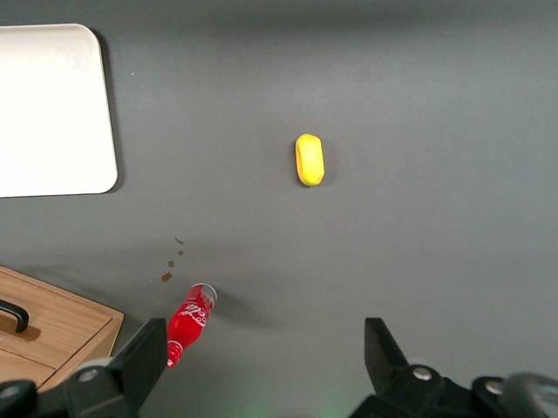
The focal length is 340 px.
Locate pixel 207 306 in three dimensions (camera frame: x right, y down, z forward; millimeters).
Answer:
(-128, 165, 572)

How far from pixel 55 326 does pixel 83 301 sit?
0.279ft

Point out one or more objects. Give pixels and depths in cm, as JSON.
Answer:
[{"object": "coke bottle", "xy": [189, 320], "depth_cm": 50.1}, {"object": "tray", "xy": [52, 110], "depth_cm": 55.2}]

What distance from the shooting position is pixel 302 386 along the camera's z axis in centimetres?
66.1

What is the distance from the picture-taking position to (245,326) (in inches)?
24.96

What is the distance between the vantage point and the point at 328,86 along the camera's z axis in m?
0.549

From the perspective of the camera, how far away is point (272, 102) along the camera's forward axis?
0.553m

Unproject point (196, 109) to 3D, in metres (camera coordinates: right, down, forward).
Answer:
(-0.143, -0.166, 0.554)

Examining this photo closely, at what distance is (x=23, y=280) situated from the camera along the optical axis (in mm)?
590

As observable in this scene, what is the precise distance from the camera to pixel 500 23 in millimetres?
532

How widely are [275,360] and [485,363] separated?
41.2cm

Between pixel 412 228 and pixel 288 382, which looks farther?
pixel 288 382

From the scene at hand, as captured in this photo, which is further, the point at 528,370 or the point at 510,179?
the point at 528,370

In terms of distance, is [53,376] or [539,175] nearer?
[53,376]

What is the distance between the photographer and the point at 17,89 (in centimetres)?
54.5

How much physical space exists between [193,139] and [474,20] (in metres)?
0.494

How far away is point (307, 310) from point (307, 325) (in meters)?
0.031

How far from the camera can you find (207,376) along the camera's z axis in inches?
25.79
